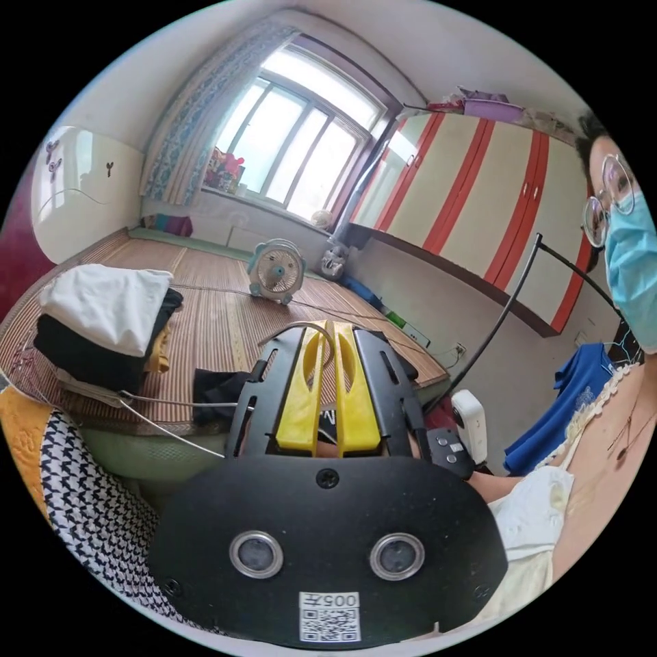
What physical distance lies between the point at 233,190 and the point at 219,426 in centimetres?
221.2

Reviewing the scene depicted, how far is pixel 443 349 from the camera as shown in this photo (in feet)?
5.691

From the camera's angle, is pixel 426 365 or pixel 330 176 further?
pixel 330 176

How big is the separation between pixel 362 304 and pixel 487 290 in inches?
47.45

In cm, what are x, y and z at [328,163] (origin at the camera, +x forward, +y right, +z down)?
(202.8, -2.4, -229.1)

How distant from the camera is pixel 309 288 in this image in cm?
171.0

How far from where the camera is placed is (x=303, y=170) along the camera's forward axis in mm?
1954

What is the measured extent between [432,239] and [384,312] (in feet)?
3.430

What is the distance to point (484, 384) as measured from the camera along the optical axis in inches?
54.88

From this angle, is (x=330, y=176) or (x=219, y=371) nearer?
(x=219, y=371)

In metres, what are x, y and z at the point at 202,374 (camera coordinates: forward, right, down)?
(0.475, -0.368, 0.124)

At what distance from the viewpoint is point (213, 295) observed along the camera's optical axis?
2.897 ft

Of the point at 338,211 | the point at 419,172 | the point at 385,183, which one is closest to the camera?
the point at 419,172

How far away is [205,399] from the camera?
0.427 meters

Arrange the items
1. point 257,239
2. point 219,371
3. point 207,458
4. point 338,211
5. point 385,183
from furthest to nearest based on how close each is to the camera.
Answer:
point 338,211, point 257,239, point 385,183, point 219,371, point 207,458

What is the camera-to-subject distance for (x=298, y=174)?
6.408 ft

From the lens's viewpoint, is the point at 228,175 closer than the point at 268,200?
Yes

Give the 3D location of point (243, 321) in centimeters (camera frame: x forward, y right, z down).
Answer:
(82.4, -39.4, -4.7)

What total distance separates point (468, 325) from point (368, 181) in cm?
189.4

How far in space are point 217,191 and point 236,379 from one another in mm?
1947

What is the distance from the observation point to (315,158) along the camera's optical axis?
190.6 cm

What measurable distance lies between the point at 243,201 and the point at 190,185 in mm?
594

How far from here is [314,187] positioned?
2184mm
